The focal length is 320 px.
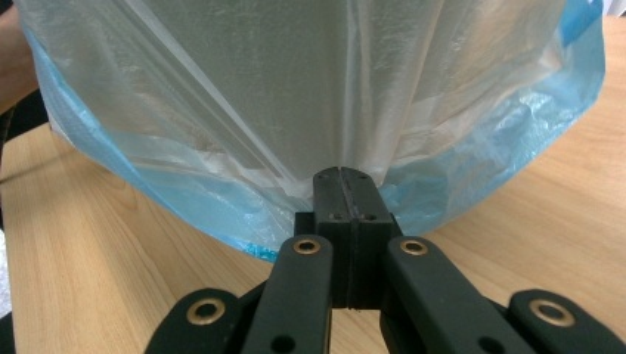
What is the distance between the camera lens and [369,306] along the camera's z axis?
8.1 centimetres

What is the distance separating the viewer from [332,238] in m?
0.079

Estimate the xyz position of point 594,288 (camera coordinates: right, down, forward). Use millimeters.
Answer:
(140, 56, 158)

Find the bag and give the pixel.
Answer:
(296, 95)

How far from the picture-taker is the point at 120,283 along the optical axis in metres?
0.217

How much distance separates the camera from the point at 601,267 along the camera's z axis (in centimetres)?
16.4

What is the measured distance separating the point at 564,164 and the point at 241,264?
0.745 ft

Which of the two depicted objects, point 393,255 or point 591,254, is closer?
point 393,255

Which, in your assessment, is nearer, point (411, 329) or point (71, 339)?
point (411, 329)

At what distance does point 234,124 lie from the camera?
0.390ft

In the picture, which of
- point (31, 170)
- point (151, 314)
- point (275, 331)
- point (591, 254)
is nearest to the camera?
point (275, 331)

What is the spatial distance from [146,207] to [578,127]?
34.6 centimetres

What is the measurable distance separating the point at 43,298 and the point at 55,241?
0.187 feet

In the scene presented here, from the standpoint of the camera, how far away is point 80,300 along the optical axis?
0.213 m

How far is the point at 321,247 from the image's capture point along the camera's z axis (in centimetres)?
7.0

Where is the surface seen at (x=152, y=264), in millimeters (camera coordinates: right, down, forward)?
(-112, 62, 224)

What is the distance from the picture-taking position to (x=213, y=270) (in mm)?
209

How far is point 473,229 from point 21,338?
29.0 centimetres
